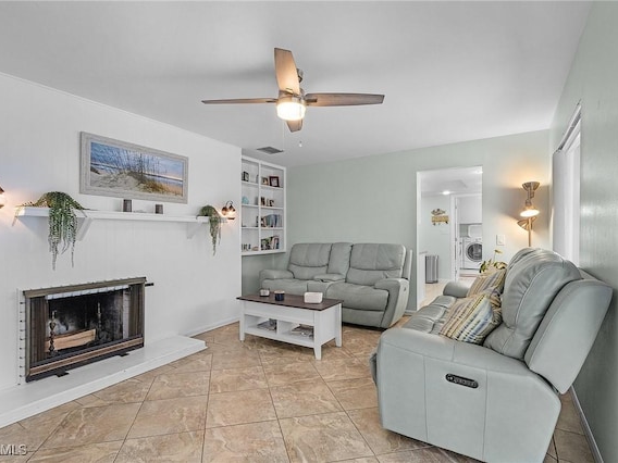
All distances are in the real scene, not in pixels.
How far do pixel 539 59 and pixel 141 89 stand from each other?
3.16 m

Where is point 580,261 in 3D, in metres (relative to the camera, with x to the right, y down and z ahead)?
(1.86, 0.20, 2.37)

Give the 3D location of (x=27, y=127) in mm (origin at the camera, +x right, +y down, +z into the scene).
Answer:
(-2326, -859, 2731)

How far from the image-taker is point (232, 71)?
2.57m

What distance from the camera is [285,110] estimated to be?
2414 mm

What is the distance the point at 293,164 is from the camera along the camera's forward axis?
6.03 m

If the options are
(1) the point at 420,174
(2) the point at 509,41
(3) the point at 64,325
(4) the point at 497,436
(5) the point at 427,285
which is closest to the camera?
(4) the point at 497,436

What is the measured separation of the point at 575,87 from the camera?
8.06ft

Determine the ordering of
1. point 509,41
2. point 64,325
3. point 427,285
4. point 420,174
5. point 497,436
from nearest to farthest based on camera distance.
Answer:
point 497,436, point 509,41, point 64,325, point 420,174, point 427,285

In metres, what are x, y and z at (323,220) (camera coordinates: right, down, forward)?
(0.25, -0.20, 5.89)

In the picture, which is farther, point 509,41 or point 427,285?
point 427,285

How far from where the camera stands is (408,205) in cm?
512

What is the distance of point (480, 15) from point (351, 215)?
3783 millimetres

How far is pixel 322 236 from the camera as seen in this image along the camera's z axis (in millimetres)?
5907

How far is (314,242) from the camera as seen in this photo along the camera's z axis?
5864mm

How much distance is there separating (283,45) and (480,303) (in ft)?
6.71

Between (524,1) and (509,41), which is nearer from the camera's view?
(524,1)

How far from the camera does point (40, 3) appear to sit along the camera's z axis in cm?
181

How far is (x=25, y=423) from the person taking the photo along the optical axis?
2.20 meters

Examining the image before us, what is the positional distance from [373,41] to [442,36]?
0.43m

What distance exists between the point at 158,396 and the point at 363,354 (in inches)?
75.6

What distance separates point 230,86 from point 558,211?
3211 millimetres

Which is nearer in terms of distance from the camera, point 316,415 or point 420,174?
point 316,415
